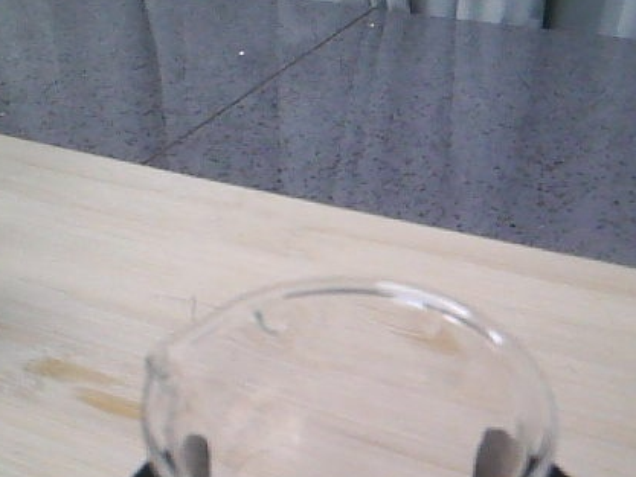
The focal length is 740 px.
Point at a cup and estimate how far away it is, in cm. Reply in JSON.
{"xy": [350, 433], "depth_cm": 12.4}
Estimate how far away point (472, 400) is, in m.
0.114
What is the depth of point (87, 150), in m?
0.330
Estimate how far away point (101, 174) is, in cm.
27.1
